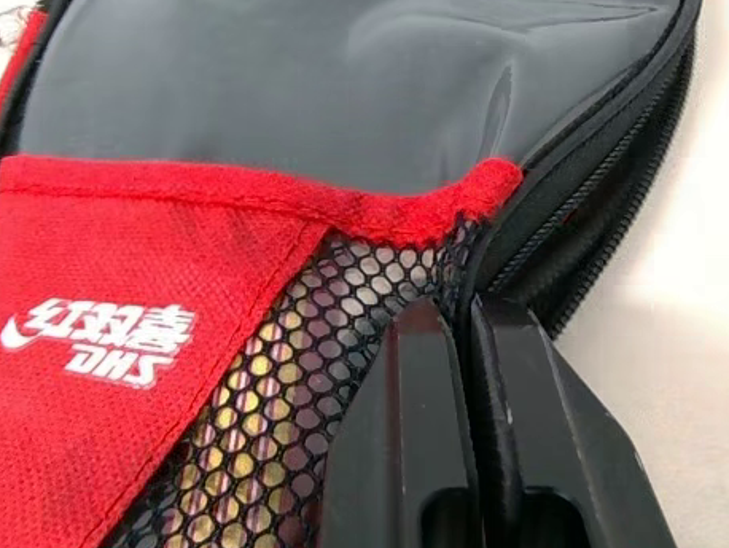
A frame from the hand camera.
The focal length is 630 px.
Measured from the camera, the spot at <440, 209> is 10 centimetres away.
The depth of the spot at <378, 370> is 8 centimetres.
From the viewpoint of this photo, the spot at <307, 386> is 9 centimetres away.
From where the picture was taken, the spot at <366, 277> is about 10 centimetres away.
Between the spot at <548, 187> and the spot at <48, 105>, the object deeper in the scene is the spot at <48, 105>.
